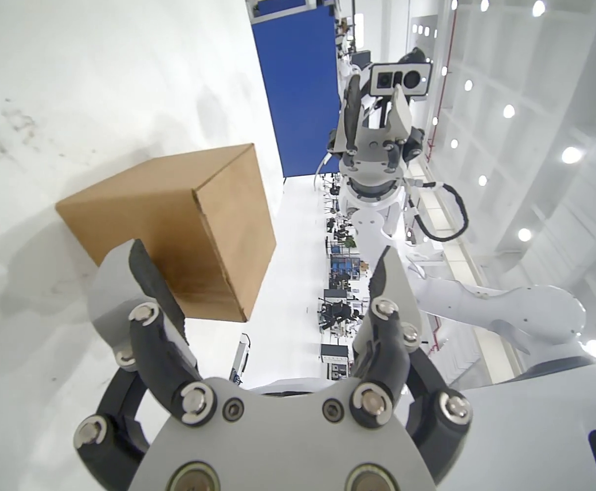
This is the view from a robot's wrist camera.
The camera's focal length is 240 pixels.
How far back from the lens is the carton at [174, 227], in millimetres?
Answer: Around 103 millimetres
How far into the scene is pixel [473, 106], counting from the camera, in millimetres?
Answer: Around 5648 millimetres
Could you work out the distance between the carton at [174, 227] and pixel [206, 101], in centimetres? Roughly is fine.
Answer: Around 20 centimetres
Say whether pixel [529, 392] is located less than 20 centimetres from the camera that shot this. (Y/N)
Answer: N
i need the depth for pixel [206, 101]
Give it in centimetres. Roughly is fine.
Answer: Around 24 centimetres
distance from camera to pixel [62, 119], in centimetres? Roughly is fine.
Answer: Around 10 centimetres
